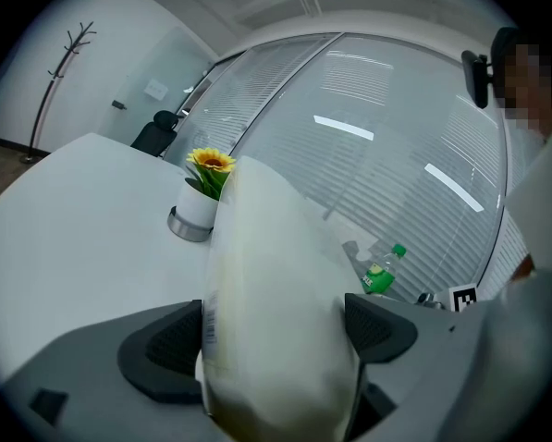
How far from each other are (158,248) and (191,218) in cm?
7.5

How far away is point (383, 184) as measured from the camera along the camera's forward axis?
35.3cm

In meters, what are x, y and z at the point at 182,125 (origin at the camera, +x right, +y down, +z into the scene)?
(-0.874, -0.917, 1.023)

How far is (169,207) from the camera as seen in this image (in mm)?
296

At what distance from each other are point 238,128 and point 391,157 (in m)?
0.68

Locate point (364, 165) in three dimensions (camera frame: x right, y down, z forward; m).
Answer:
(0.279, -0.175, 0.384)

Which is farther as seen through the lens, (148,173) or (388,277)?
(148,173)

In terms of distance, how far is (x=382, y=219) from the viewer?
343mm

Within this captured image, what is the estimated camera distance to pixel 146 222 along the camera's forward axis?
0.20m

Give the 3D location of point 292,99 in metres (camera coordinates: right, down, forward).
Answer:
(0.080, -0.571, 0.535)

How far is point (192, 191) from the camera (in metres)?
0.21

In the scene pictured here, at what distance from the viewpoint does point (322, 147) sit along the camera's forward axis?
0.45 metres

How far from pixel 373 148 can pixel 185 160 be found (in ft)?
3.51

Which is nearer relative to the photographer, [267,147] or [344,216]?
[344,216]

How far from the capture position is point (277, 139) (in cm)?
53.2

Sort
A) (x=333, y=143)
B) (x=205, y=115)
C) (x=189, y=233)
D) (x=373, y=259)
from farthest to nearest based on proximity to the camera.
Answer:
(x=205, y=115)
(x=333, y=143)
(x=373, y=259)
(x=189, y=233)

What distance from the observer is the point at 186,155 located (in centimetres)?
84.2

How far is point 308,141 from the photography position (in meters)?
0.47

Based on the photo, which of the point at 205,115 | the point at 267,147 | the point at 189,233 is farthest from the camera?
the point at 205,115

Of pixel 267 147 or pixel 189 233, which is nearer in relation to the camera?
pixel 189 233

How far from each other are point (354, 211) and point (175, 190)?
582 millimetres

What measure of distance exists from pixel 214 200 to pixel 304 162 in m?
0.36

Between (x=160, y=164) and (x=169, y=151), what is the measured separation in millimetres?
698
